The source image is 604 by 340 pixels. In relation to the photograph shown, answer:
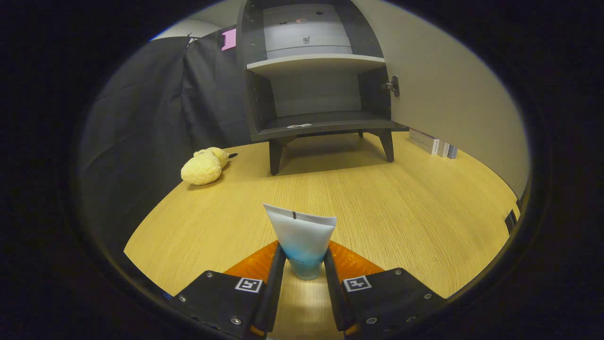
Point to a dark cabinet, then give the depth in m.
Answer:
[321, 89], 0.464 m

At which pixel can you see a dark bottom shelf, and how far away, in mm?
(325, 123), 310 mm

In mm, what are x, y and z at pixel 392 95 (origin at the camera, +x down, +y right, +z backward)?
(-203, 190, -254)

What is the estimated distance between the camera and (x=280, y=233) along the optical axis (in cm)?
10.4

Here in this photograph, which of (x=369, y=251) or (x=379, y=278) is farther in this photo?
(x=369, y=251)

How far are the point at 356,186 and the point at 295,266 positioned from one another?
223 millimetres

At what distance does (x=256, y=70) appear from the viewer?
0.26 meters

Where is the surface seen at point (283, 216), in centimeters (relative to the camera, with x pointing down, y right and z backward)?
(3.0, -1.4, -9.7)

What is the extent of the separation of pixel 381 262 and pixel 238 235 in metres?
0.21

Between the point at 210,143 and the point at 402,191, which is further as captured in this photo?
the point at 210,143

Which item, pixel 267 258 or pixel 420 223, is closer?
pixel 267 258

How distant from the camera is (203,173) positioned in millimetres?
346

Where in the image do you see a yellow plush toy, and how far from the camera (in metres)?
(204, 166), 0.346 metres

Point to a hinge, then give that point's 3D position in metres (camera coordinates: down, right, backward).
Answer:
(392, 86), at (-0.219, 0.184, -0.235)

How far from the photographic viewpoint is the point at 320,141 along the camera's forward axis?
1.879 ft

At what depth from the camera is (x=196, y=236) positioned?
0.21 meters

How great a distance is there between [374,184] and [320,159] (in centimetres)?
17.9

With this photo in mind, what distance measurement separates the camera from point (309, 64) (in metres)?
0.29

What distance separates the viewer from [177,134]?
620 mm

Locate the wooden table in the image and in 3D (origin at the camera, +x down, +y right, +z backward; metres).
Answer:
(401, 208), at (0.064, 0.167, -0.229)

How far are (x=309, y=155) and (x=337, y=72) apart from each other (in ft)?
1.14

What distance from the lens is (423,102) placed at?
176 mm
